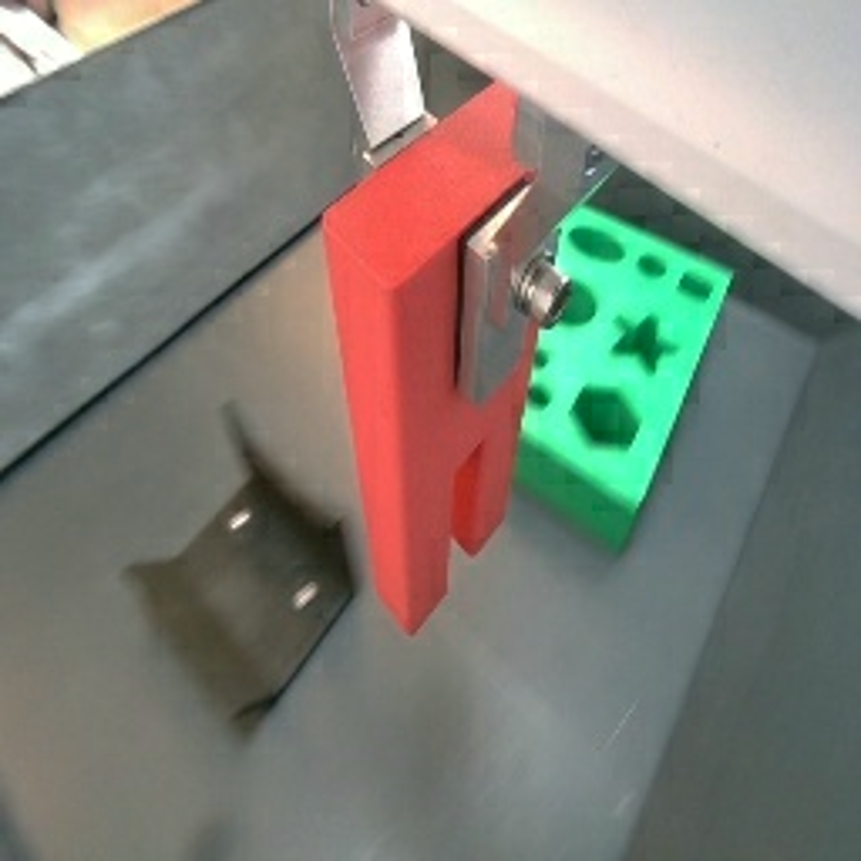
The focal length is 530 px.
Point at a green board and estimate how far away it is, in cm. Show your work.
Location: (607, 391)
Endpoints: (548, 502), (653, 236)
Apparent size = sqrt((653 - 548)**2 + (502 - 236)**2) = 286 px
True size ~ 23.3 cm
Depth = focal length * true size / apparent size = 530 * 23.3 / 286 = 43.2 cm
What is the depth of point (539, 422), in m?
0.40
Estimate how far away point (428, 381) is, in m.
0.14
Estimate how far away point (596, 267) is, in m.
0.48
